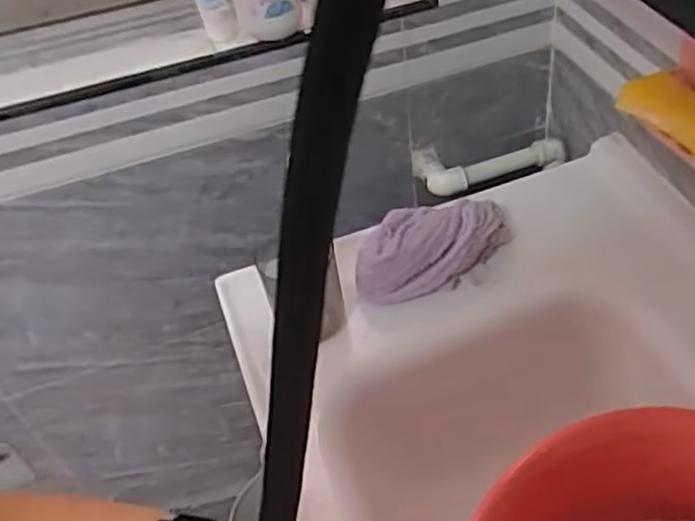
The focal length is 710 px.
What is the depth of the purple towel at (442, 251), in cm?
76.7
